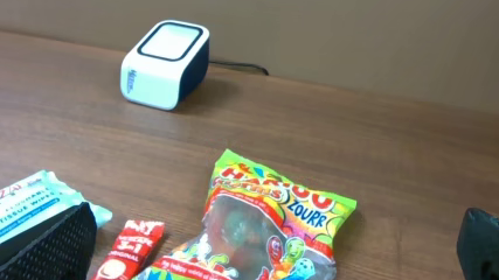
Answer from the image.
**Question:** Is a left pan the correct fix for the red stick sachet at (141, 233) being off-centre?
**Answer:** yes

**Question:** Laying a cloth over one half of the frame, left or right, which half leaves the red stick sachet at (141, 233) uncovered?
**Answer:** right

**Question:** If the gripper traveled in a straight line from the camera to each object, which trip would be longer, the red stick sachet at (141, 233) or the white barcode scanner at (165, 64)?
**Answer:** the white barcode scanner

